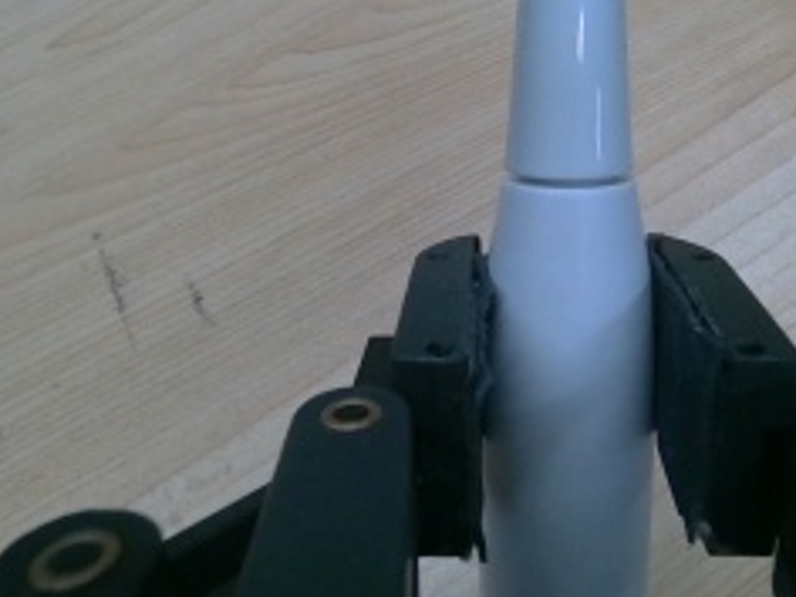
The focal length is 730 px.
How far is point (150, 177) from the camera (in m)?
0.23
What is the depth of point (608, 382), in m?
0.09
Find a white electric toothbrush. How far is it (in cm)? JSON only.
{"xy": [564, 423], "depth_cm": 9.0}
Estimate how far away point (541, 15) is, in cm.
8.4
